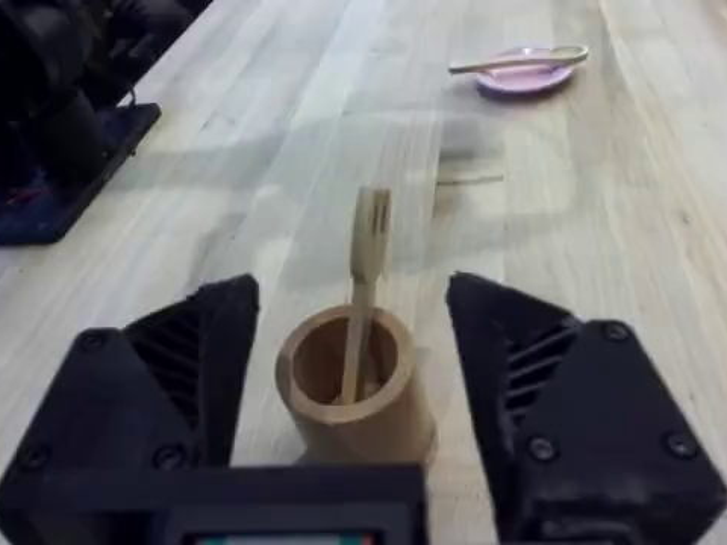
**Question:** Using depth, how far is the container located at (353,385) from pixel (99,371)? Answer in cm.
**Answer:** 11.3 cm

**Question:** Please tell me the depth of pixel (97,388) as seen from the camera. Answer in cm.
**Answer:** 13.1 cm

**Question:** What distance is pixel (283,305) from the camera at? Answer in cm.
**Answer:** 33.1 cm

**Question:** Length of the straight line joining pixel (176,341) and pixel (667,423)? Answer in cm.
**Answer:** 12.5 cm

